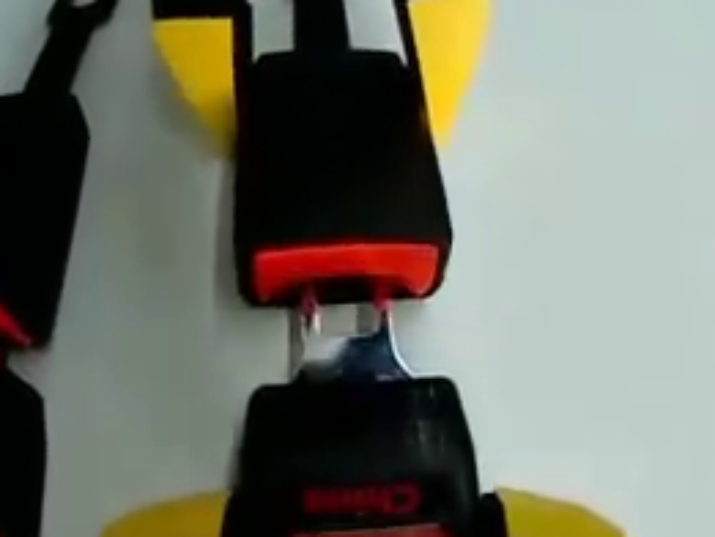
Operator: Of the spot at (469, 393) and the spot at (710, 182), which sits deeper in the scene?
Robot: The spot at (710, 182)
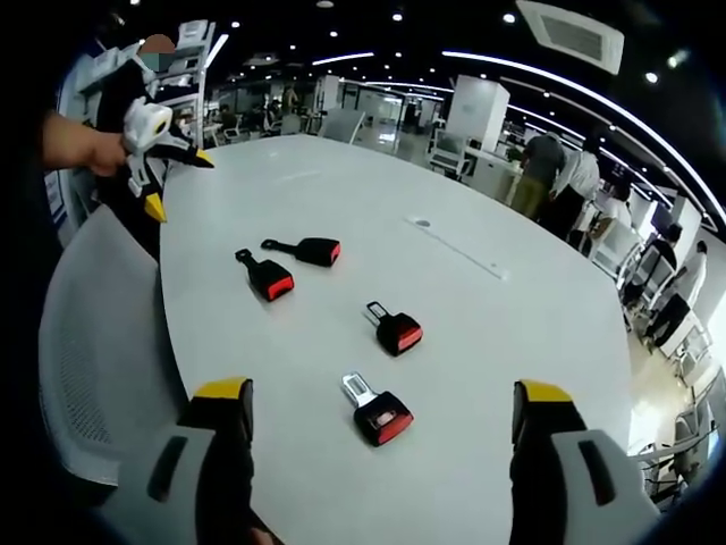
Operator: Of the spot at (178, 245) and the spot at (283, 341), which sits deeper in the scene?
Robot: The spot at (178, 245)
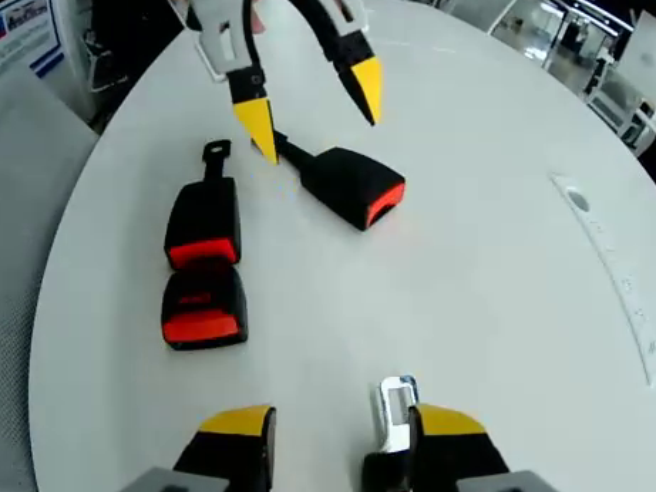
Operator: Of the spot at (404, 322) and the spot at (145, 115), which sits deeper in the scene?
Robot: The spot at (145, 115)
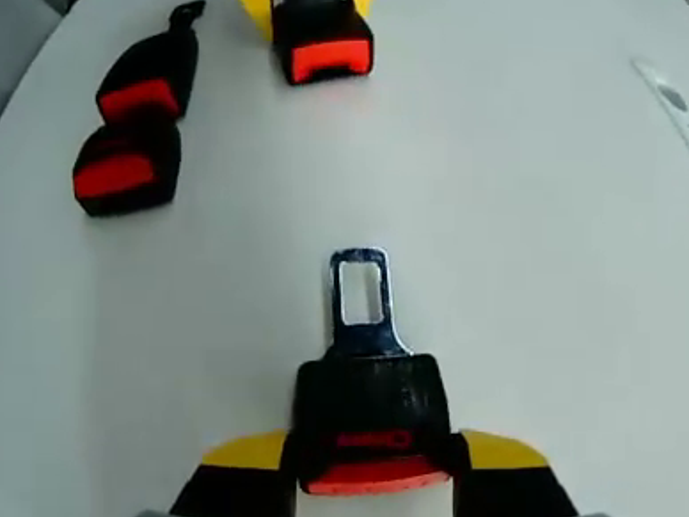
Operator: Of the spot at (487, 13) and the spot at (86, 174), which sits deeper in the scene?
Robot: The spot at (487, 13)
